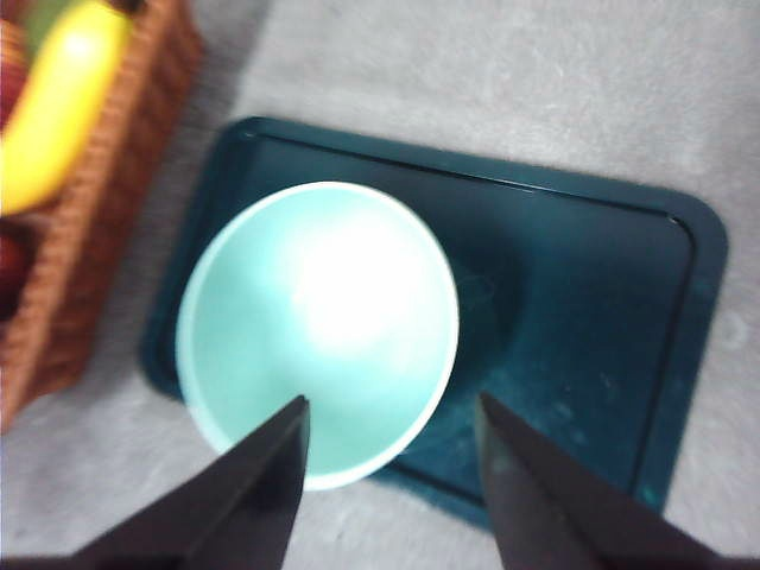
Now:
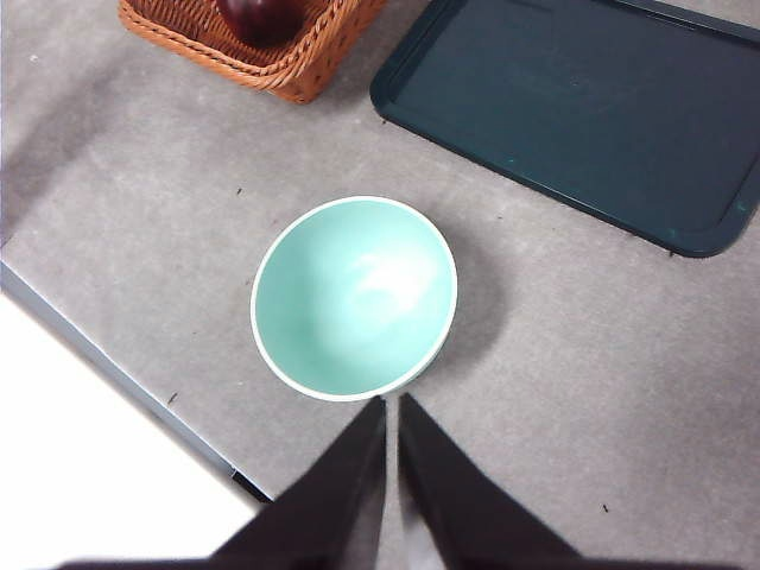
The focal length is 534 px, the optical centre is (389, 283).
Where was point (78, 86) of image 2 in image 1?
out of view
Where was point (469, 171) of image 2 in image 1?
hidden
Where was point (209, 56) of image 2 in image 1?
out of view
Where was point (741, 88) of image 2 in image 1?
[607, 280]
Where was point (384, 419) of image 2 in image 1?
on the gripper
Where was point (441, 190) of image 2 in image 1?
hidden
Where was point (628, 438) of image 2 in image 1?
out of view
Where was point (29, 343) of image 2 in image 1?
out of view
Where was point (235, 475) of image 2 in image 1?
out of view
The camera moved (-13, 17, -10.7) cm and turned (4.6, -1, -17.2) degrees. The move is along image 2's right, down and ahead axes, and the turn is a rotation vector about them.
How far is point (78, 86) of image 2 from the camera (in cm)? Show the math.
In image 1: out of view, so can't triangulate
Estimated depth ≈ 49.5 cm
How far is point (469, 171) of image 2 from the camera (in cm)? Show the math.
In image 1: hidden, so can't triangulate
Estimated depth ≈ 37.0 cm
